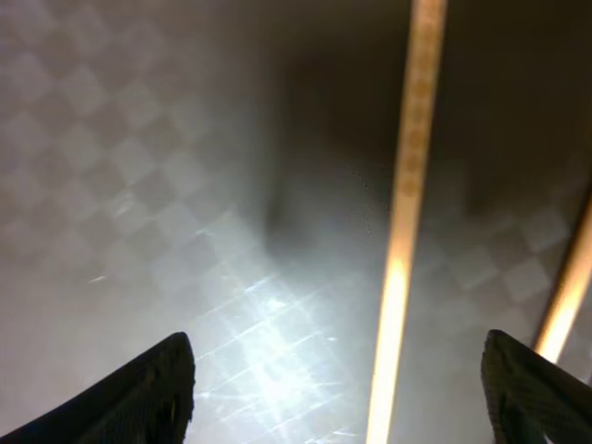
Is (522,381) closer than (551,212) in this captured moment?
Yes

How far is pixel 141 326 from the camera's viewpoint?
0.148 metres

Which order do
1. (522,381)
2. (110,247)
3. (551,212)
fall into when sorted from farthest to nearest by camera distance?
1. (110,247)
2. (551,212)
3. (522,381)

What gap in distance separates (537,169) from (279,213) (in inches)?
3.23

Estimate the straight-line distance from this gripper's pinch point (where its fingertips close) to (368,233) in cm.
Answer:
4.9

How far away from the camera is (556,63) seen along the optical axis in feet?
0.359

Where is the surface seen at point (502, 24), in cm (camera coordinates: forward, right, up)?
(10.9, 5.9, 5.7)

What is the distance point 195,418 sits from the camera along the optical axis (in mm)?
155

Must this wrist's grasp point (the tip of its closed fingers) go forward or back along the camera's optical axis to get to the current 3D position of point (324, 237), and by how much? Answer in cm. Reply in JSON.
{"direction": "forward", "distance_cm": 3.7}

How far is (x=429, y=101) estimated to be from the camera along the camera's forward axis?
0.380 ft

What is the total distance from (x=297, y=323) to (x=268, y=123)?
0.068 metres

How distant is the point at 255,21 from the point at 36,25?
0.068 m

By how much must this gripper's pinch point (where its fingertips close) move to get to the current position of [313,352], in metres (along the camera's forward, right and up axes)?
(0.047, -0.001, -0.012)

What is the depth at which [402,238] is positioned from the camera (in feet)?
0.421

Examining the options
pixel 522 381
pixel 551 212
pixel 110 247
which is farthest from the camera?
pixel 110 247

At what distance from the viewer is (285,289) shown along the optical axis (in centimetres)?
13.8

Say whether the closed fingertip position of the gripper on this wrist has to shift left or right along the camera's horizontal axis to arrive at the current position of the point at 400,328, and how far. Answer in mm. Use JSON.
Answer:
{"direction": "right", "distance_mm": 28}

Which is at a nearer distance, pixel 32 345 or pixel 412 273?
pixel 412 273

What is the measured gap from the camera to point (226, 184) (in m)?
0.132

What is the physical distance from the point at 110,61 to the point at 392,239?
105 mm

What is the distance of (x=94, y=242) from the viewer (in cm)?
14.3

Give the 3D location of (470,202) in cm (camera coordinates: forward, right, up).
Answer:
(12.2, 5.5, 0.6)

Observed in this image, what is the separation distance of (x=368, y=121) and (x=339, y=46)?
0.023 metres

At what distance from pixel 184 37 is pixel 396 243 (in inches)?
3.60

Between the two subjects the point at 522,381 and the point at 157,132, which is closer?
the point at 522,381

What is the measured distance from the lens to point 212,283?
0.462 feet

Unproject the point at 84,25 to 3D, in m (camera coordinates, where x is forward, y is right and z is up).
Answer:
(0.126, -0.064, 0.060)
